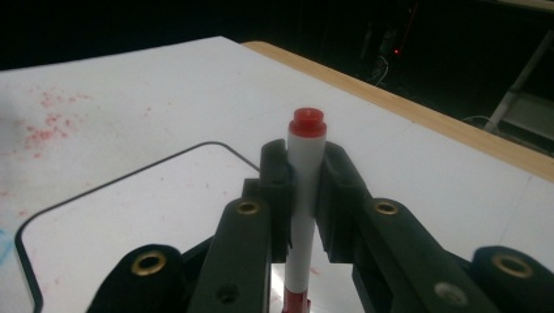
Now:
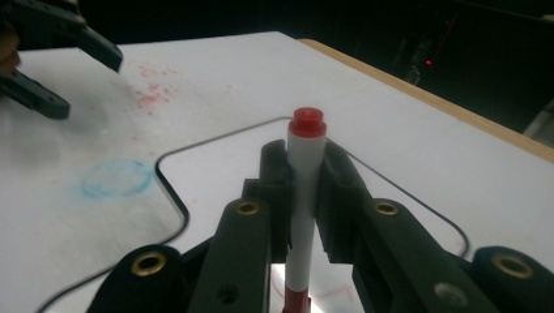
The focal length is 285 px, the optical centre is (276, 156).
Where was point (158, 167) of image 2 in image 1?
[21, 234]
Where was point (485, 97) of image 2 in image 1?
[453, 82]
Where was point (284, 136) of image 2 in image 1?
[201, 168]
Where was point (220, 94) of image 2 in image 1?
[135, 120]
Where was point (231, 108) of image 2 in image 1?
[145, 137]
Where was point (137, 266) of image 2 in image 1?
on the gripper
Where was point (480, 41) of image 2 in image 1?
[443, 26]
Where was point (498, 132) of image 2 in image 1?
[456, 129]
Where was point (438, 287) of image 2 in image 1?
on the gripper
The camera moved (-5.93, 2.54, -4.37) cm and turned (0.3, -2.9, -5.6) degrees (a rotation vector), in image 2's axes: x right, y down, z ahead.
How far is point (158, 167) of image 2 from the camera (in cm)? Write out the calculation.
Match in image 1: (21, 234)
Lens distortion: small
Without the rotation = (21, 234) rotated by (-0.3, 2.9, 5.6) degrees = (40, 209)
Shift in x = 40 − 158 = -118 px
Pixels from centre = 40 − 276 = -236 px
Depth = (focal length × move right − pixels from centre × move ahead) / shift = (285 × (-5.93) − (-236) × (-4.37)) / (-118) = (-1690.05 − 1031.32) / (-118) = -2721.37 / (-118) = 23.1 cm
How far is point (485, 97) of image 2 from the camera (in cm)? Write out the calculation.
Match in image 1: (453, 82)
Lens distortion: small
Without the rotation = (453, 82) rotated by (-0.3, 2.9, 5.6) degrees = (480, 100)
Shift in x = 480 − 485 = -5 px, too small to triangulate
Estimated depth ≈ 148.2 cm
